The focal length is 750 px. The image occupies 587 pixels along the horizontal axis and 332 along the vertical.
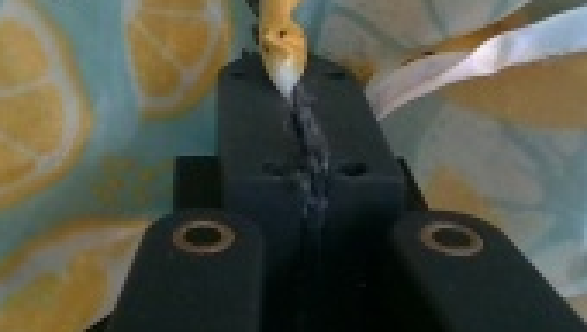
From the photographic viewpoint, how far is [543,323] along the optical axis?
6.6 cm

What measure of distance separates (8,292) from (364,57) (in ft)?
0.246

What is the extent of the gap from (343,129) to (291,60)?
1.7 cm

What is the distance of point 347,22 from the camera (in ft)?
0.412

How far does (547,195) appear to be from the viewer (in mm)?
128

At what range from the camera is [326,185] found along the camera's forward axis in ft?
0.275

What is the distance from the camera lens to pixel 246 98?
0.331ft

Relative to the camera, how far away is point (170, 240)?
0.243 feet

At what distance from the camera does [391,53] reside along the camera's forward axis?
12.4 centimetres

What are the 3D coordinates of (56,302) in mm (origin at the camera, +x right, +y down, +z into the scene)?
(-42, 24, 132)

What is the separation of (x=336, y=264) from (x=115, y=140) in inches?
2.53

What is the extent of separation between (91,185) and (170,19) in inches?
1.33

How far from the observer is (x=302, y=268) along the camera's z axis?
0.086 m

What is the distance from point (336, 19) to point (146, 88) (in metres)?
0.037

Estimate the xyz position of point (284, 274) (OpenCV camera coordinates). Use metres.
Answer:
(-0.001, 0.012, 0.086)

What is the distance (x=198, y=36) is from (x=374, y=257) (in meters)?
0.065

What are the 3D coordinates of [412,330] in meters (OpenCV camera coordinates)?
(0.011, 0.015, 0.072)

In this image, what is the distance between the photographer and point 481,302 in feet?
0.223
